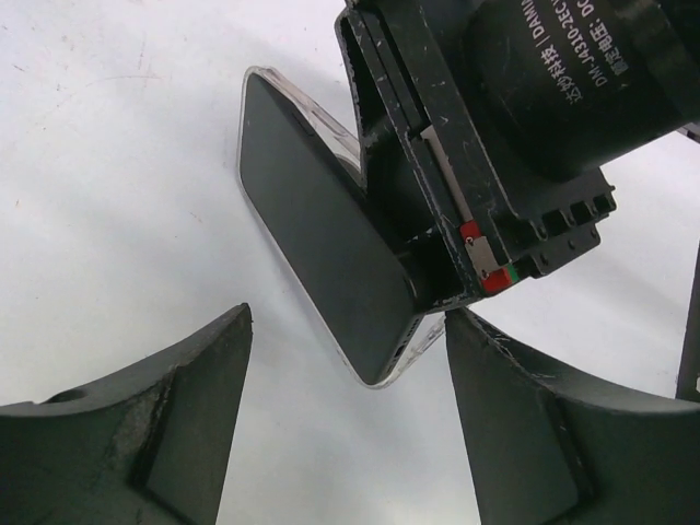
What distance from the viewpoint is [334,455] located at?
0.650 feet

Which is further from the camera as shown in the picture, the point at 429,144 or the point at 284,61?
the point at 284,61

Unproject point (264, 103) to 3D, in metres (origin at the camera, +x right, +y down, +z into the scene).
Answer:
(-0.041, -0.074, 0.195)

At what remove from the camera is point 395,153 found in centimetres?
13.5

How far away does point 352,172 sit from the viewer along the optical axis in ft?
0.525

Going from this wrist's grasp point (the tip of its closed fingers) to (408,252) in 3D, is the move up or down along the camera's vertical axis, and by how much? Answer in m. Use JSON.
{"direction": "up", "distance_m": 0.022}

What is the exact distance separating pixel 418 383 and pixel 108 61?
0.275 metres

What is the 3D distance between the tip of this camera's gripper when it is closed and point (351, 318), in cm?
2.3

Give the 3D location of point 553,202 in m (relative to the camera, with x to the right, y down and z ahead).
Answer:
(0.054, -0.017, 0.115)

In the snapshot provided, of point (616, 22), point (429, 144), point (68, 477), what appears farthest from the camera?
point (429, 144)

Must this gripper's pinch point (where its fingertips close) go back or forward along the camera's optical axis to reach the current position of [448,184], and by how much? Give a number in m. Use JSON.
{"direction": "back", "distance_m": 0.037}

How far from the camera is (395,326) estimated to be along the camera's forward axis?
148mm

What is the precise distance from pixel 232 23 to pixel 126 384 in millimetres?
305

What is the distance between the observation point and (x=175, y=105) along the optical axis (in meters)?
0.267

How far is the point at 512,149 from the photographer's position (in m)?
0.109

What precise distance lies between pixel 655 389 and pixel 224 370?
0.254 meters

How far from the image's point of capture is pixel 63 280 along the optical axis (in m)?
0.207

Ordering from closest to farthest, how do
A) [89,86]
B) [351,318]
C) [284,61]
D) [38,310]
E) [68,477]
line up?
1. [68,477]
2. [351,318]
3. [38,310]
4. [89,86]
5. [284,61]

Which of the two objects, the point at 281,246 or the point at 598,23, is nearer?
the point at 598,23

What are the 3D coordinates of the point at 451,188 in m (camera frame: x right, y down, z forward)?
(0.026, -0.020, 0.113)

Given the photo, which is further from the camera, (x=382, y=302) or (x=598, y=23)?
(x=382, y=302)

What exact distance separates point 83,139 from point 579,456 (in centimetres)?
28.0

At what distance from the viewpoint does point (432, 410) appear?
0.710 ft

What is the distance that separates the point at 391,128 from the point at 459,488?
0.170 meters

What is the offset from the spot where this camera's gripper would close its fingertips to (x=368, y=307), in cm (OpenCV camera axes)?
(0.7, -0.2, 1.0)

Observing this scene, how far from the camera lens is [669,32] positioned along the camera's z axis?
0.269ft

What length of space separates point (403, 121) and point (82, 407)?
9.7 cm
